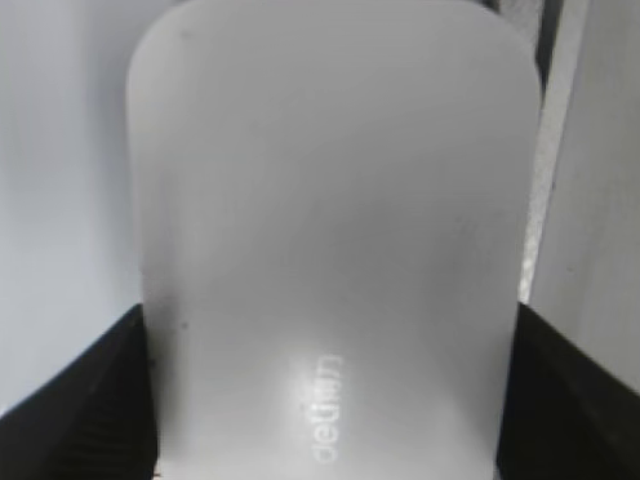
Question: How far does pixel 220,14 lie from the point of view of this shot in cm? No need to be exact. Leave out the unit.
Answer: 9

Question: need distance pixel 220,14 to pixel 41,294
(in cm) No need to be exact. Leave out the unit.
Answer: 10

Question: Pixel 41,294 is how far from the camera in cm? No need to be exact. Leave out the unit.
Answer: 16

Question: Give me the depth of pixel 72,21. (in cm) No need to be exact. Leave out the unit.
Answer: 13

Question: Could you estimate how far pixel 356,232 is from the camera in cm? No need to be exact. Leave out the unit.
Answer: 10

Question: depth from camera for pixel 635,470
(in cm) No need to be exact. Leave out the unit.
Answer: 7

